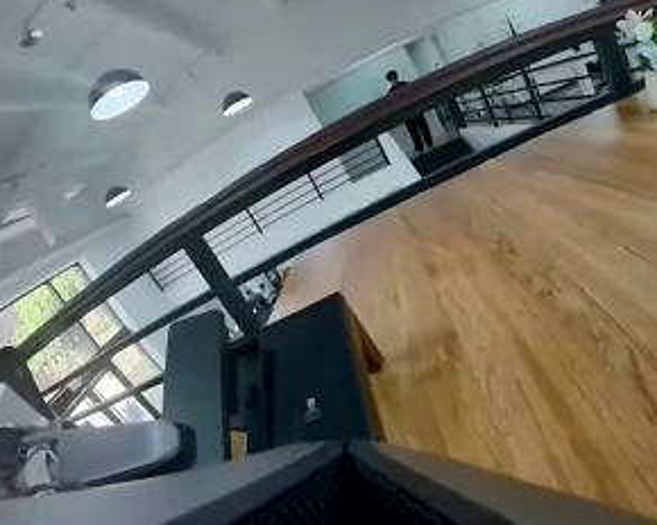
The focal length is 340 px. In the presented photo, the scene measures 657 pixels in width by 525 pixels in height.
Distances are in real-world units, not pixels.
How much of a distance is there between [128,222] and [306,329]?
6.259 meters

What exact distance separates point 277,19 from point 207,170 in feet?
8.744

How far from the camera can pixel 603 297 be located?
0.763ft

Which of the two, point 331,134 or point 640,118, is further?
point 331,134

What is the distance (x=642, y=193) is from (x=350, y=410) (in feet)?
1.365

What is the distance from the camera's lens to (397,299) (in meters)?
0.407

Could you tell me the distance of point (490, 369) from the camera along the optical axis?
9.50 inches

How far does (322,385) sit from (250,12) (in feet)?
19.651

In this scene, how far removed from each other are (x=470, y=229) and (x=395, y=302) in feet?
0.561

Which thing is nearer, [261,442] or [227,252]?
[261,442]

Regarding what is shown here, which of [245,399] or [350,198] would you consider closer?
[245,399]

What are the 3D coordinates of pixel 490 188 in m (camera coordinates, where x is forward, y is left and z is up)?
(0.568, -0.287, 0.133)

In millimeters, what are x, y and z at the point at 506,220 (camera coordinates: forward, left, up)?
(436, -244, 59)

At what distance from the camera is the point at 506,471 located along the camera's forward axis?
0.167 metres

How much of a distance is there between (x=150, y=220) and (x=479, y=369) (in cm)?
606.0

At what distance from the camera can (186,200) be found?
539.9cm

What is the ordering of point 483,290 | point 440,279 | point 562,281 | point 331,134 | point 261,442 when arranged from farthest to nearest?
point 331,134
point 440,279
point 483,290
point 562,281
point 261,442

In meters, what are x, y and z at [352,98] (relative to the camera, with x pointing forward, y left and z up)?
(5.728, -0.397, 2.900)

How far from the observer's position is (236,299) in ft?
3.356

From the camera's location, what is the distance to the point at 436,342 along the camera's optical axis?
0.303m

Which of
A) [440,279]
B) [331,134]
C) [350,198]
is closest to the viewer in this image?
[440,279]

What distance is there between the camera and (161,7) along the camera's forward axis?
11.316 ft

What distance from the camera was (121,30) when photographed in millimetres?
3236
